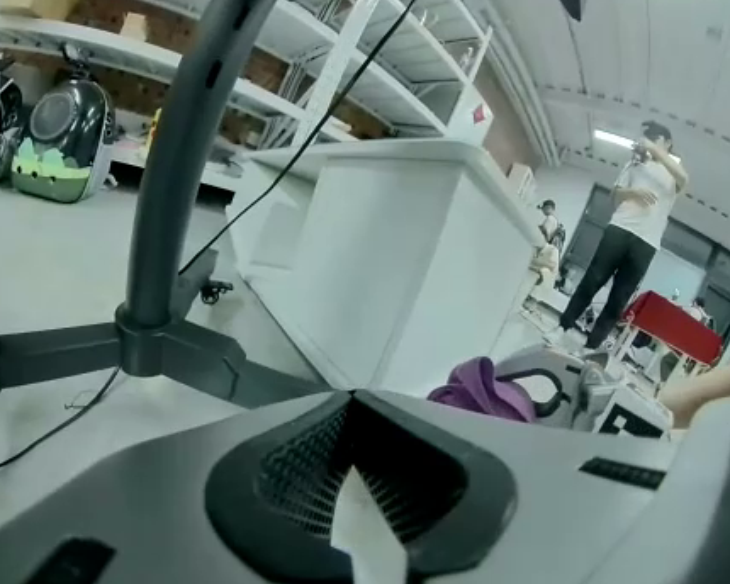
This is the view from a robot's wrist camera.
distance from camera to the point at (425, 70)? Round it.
approx. 155 centimetres

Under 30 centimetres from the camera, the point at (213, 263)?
no

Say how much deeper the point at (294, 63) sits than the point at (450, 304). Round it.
approx. 93 centimetres

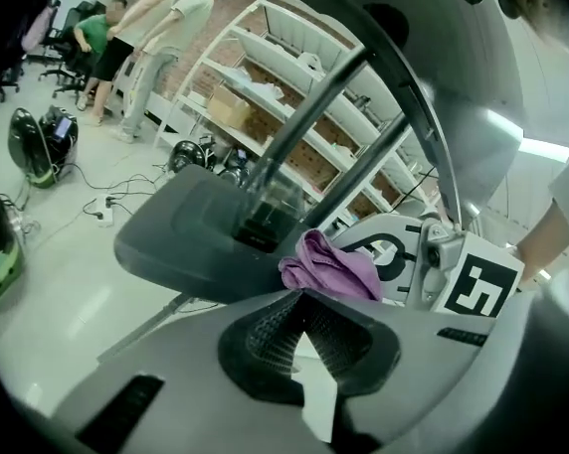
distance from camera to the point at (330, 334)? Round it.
approx. 8 centimetres

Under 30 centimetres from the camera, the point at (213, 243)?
yes

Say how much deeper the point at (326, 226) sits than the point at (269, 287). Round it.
approx. 140 centimetres

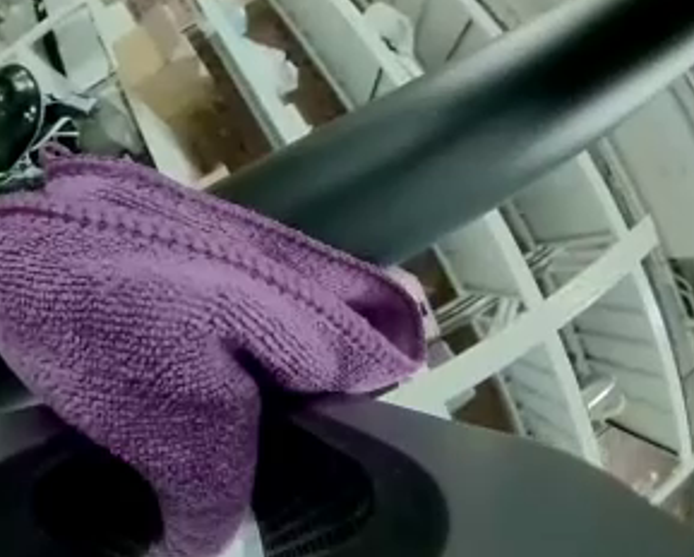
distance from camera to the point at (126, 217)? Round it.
approx. 7 centimetres

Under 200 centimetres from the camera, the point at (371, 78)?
yes

